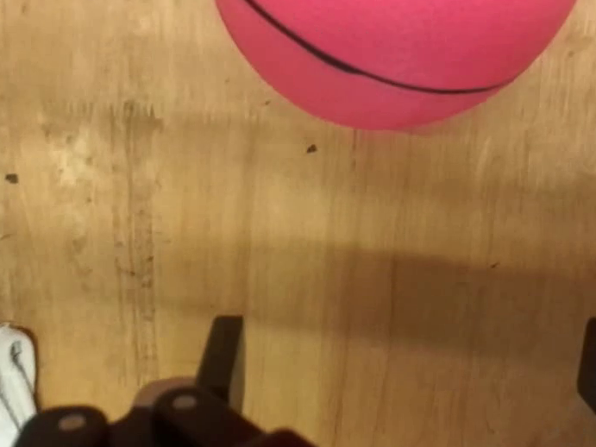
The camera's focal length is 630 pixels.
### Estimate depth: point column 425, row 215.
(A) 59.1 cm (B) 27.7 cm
(B) 27.7 cm

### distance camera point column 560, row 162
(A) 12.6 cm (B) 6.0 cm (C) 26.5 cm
(C) 26.5 cm

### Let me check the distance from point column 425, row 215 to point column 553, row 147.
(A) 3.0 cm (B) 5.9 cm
(B) 5.9 cm

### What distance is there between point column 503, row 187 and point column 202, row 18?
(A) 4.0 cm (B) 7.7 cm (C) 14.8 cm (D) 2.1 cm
(C) 14.8 cm

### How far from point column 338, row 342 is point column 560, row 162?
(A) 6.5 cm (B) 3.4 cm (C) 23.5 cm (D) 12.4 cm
(D) 12.4 cm

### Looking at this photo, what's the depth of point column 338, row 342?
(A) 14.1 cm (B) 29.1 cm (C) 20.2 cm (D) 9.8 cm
(B) 29.1 cm

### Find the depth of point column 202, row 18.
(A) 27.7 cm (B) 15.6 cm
(A) 27.7 cm

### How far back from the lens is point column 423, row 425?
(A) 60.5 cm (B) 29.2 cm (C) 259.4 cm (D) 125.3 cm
(B) 29.2 cm

